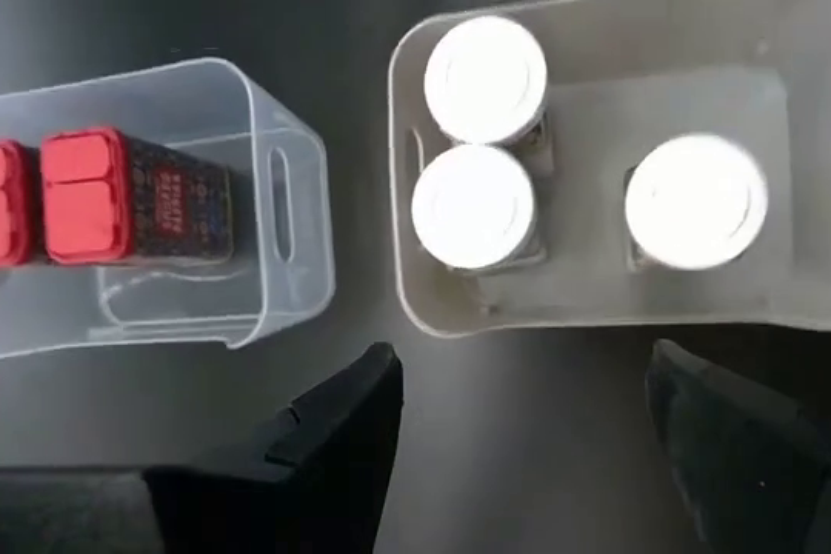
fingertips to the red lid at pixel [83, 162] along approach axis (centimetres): 15
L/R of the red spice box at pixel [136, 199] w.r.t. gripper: left
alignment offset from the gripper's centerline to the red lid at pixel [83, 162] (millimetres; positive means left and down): (205, -28)
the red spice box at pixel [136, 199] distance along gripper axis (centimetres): 16
